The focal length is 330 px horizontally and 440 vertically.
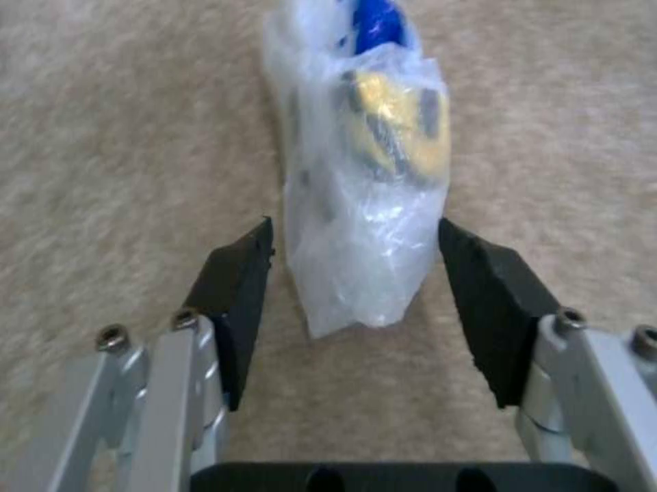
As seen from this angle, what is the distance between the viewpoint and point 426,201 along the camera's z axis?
0.126 m

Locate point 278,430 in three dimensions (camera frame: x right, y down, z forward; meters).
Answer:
(-0.020, 0.055, 0.128)

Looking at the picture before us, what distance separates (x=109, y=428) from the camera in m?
0.071

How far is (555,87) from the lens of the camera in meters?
0.194

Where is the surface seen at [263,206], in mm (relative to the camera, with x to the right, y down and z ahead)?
(-33, -14, 167)

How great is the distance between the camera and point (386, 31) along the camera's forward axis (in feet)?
0.419

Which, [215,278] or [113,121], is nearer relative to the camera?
[215,278]

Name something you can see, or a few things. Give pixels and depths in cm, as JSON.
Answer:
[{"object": "crushed plastic bottle", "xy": [367, 204], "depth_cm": 12.0}]

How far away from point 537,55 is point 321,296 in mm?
185

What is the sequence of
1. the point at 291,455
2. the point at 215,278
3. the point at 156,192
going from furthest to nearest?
the point at 156,192 → the point at 291,455 → the point at 215,278

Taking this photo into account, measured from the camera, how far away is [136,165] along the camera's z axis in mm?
172

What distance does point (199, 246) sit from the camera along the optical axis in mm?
156

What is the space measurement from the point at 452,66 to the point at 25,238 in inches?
9.27

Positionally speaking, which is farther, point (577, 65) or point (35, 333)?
point (577, 65)

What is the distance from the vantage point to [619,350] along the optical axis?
0.069m

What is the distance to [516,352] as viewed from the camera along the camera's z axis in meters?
0.084

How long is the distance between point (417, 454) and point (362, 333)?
0.132 feet

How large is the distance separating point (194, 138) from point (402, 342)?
135 millimetres
